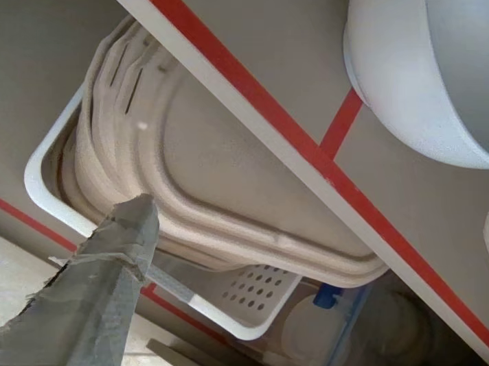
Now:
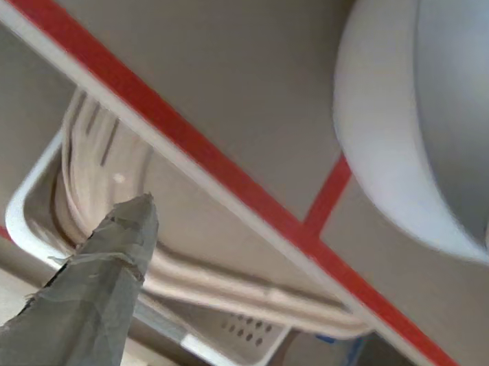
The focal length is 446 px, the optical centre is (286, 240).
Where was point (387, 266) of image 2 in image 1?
[391, 193]
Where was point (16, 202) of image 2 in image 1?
[35, 159]
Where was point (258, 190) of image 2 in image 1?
[281, 112]
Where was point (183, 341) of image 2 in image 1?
[190, 301]
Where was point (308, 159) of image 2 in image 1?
[323, 88]
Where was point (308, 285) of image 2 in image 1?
[316, 231]
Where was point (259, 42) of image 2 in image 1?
out of view
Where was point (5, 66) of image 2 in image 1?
[8, 46]
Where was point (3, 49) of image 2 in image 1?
[7, 29]
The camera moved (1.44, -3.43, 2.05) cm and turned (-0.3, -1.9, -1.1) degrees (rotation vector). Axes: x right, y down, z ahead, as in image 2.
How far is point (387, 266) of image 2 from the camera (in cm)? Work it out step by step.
In image 1: (391, 193)
Lens distortion: small
Without the rotation = (391, 193) rotated by (0.3, 1.9, 1.1) degrees = (408, 192)
Disparity in y = 192 − 266 = -74 px
Pixels from centre = 192 − 240 = -48 px
Depth = (focal length × move down − pixels from centre × move ahead) / disparity = (446 × (-3.43) − (-48) × 2.05) / (-74) = (-1529.78 − (-98.4)) / (-74) = -1431.38 / (-74) = 19.3 cm
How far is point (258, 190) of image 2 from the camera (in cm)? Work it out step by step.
In image 1: (281, 112)
Lens distortion: small
Without the rotation = (281, 112) rotated by (0.3, 1.9, 1.1) degrees = (298, 110)
Disparity in y = 110 − 190 = -80 px
Pixels from centre = 110 − 240 = -130 px
Depth = (focal length × move down − pixels from centre × move ahead) / disparity = (446 × (-3.43) − (-130) × 2.05) / (-80) = (-1529.78 − (-266.5)) / (-80) = -1263.28 / (-80) = 15.8 cm
